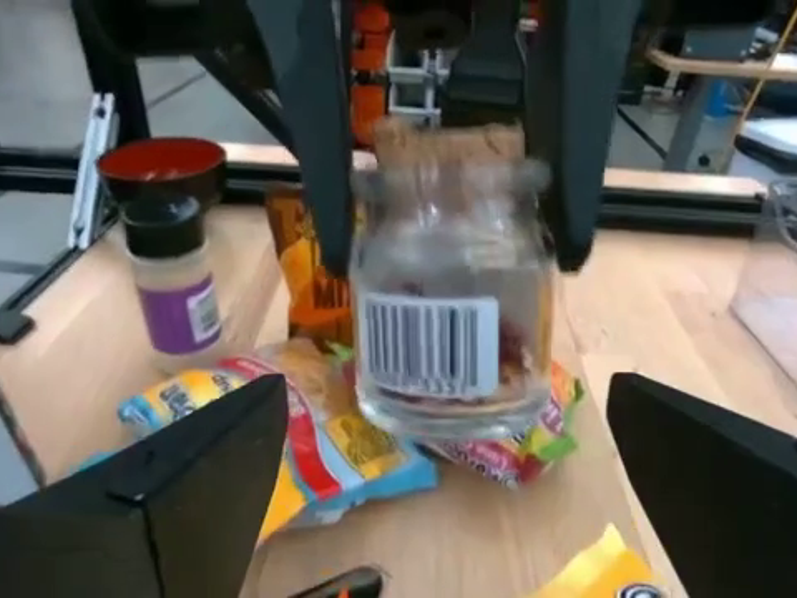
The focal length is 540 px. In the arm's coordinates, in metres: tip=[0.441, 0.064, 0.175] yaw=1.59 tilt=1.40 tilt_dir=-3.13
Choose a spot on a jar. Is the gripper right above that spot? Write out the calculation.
Jar: pixel (452, 263)
Going straight down, the gripper lands at: (446, 392)
Gap right in the picture ≈ -0.001 m
Gap up in the picture ≈ -0.004 m
Picture right, in the arm's axes = (cos(yaw), sin(yaw)) = (cos(1.59), sin(1.59)) = (-0.019, 1.000)
Picture up, in the arm's axes = (-sin(yaw), cos(yaw)) = (-1.000, -0.019)
Move = gap right × picture right + gap up × picture up = -0.001 × (-0.019, 1.000) + (-0.004) × (-1.000, -0.019) = (0.004, -0.001) m
Target = tip + move = (0.441, 0.064) + (0.004, -0.001) = (0.445, 0.063) m
Length of the move = √(0.004² + (-0.001)²) = 0.004 m
Lined up (within 0.02 m)? 0.004 < 0.02, so yes
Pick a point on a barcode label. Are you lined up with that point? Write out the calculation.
Barcode label: pixel (427, 349)
Going straight down, the gripper lands at: (446, 392)
Gap right in the picture ≈ -0.005 m
Gap up in the picture ≈ -0.009 m (as if seen from straight overhead; perspective puts the point's pixel above the landing spot)
Picture right, in the arm's axes = (cos(yaw), sin(yaw)) = (cos(1.59), sin(1.59)) = (-0.019, 1.000)
Picture up, in the arm's axes = (-sin(yaw), cos(yaw)) = (-1.000, -0.019)
Move = gap right × picture right + gap up × picture up = -0.005 × (-0.019, 1.000) + (-0.009) × (-1.000, -0.019) = (0.009, -0.005) m
Target = tip + move = (0.441, 0.064) + (0.009, -0.005) = (0.450, 0.059) m
Length of the move = √(0.009² + (-0.005)²) = 0.010 m
Lined up (within 0.02 m)? 0.010 < 0.02, so yes
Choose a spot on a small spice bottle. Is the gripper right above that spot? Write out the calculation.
Small spice bottle: pixel (161, 221)
Going straight down, the gripper lands at: (446, 392)
Gap right in the picture ≈ -0.138 m
Gap up in the picture ≈ 0.193 m
Picture right, in the arm's axes = (cos(yaw), sin(yaw)) = (cos(1.59), sin(1.59)) = (-0.019, 1.000)
Picture up, in the arm's axes = (-sin(yaw), cos(yaw)) = (-1.000, -0.019)
Move = gap right × picture right + gap up × picture up = -0.138 × (-0.019, 1.000) + 0.193 × (-1.000, -0.019) = (-0.190, -0.142) m
Target = tip + move = (0.441, 0.064) + (-0.190, -0.142) = (0.251, -0.078) m
Length of the move = √((-0.190)² + (-0.142)²) = 0.237 m
Lined up (within 0.02 m)? 0.237 ≥ 0.02, so no
